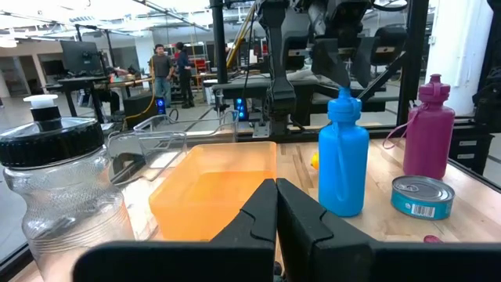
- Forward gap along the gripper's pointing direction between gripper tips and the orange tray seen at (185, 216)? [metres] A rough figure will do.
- 0.20 m along the approach axis.
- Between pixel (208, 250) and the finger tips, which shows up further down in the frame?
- In the frame, pixel (208, 250) appears further down.
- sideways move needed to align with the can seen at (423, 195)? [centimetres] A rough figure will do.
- Roughly 25 cm right.
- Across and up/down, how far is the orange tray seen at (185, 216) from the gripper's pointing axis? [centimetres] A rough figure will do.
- It's 11 cm left and 16 cm down in the gripper's frame.
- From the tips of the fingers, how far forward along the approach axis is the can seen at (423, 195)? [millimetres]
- 238 mm more.
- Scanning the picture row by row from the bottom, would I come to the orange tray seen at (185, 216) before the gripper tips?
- Yes.
